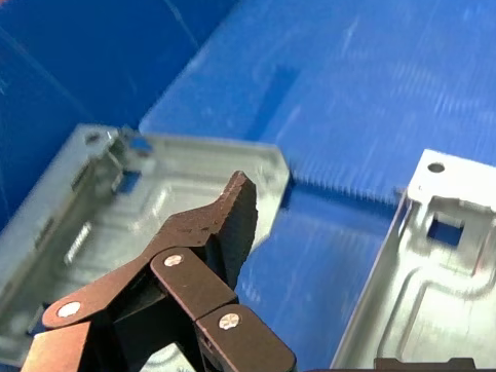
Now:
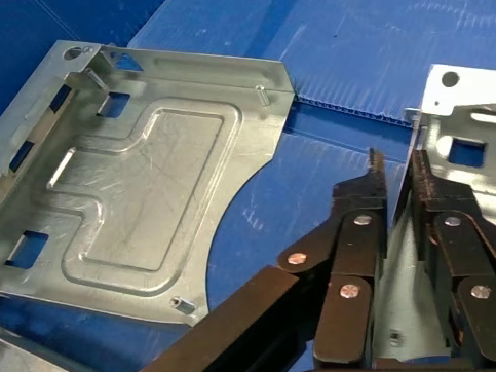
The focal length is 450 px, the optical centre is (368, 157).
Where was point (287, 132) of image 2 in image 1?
[282, 208]
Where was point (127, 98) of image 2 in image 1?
[139, 175]
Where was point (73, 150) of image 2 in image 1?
[89, 225]
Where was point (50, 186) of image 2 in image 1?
[68, 260]
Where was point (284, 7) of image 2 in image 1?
[282, 89]
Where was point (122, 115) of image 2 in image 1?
[134, 191]
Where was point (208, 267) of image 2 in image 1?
hidden
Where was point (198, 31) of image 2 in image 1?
[204, 111]
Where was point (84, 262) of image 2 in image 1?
hidden
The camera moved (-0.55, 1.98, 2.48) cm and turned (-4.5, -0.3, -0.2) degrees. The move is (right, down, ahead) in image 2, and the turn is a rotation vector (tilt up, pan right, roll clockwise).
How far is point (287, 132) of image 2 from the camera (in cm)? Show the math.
Same point in image 1: (282, 208)
Lens distortion: small
Without the rotation = (282, 208) rotated by (4.5, 0.3, 0.2) degrees = (285, 172)
Parallax in y = 172 − 132 = 40 px
Pixels from centre = 172 − 157 = 15 px
Depth = (focal length × move down − pixels from centre × move ahead) ÷ parallax = (450 × 1.98 − 15 × 2.48) ÷ 40 = (891 − 37.2) ÷ 40 = 853.8 ÷ 40 = 21.3 cm
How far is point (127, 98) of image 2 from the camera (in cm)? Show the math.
Same point in image 1: (139, 175)
Lens distortion: small
Without the rotation = (139, 175) rotated by (4.5, 0.3, 0.2) degrees = (142, 139)
Parallax in y = 139 − 98 = 41 px
Pixels from centre = 139 − 157 = -18 px
Depth = (focal length × move down − pixels from centre × move ahead) ÷ parallax = (450 × 1.98 − (-18) × 2.48) ÷ 41 = (891 − (-44.64)) ÷ 41 = 935.64 ÷ 41 = 22.8 cm
